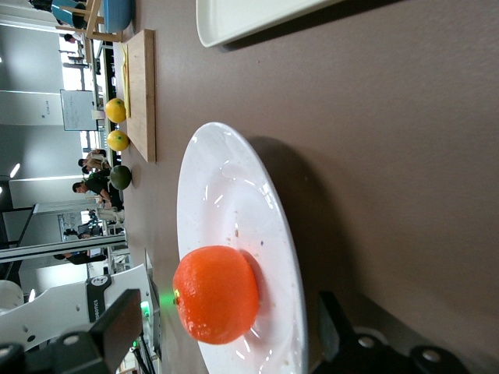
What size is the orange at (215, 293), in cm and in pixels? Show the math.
Actual size ~ 6.9 cm
Opposite edges: (210, 245), (222, 344)
Size in pixels = sqrt((222 - 210)**2 + (344 - 245)**2) = 100 px
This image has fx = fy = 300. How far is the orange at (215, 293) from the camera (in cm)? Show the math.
Distance = focal length * actual size / size in pixels = 300 * 6.9 / 100 = 20.7 cm
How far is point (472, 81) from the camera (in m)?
0.097
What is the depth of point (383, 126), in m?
0.128
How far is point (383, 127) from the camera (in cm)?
12.9
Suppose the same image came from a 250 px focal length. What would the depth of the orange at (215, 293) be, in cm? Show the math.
Distance = focal length * actual size / size in pixels = 250 * 6.9 / 100 = 17.2 cm
